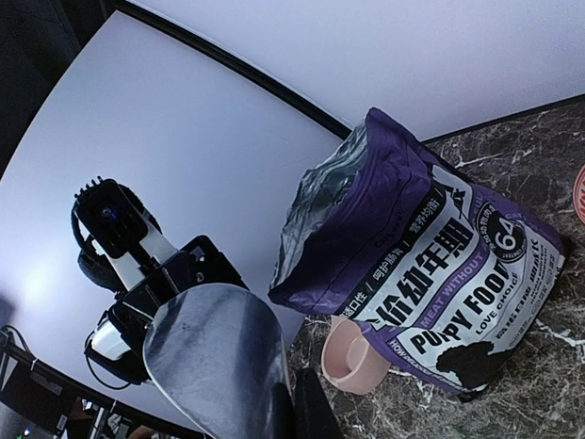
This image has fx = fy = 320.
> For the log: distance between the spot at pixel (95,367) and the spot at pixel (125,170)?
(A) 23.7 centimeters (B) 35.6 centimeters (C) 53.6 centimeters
C
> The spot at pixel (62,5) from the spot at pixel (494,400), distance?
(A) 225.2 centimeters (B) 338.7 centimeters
B
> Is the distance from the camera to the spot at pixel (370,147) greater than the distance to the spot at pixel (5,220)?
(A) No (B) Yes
A
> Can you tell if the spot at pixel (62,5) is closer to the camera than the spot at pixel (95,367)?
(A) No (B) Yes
A
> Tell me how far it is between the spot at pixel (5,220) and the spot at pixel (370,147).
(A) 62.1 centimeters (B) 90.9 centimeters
B
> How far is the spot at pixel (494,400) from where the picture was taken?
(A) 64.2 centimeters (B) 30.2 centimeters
B
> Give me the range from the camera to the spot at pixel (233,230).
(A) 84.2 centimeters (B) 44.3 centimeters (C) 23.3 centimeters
A
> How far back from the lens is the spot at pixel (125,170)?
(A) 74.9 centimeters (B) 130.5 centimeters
A
